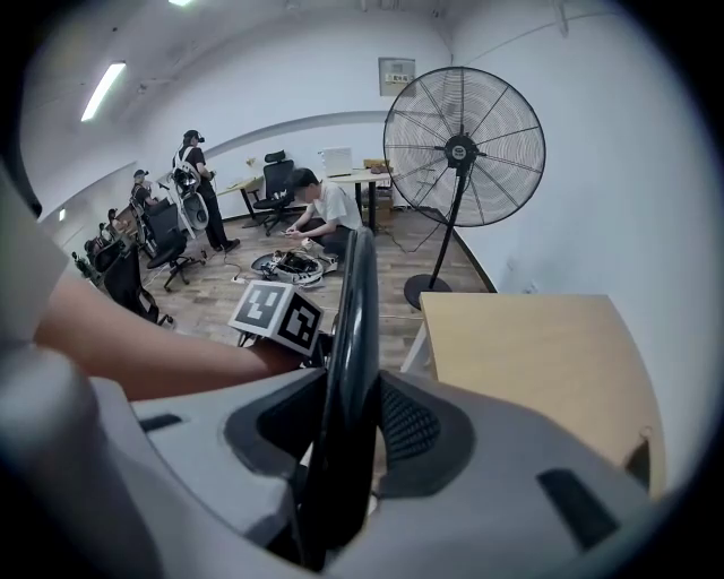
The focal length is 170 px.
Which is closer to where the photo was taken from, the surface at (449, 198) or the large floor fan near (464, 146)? large floor fan near (464, 146)
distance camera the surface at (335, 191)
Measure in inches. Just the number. 48.7
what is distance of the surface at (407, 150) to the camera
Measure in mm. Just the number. 725
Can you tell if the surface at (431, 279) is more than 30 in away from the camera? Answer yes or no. Yes
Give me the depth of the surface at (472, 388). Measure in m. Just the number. 0.255
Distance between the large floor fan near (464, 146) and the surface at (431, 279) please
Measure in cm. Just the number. 94.3
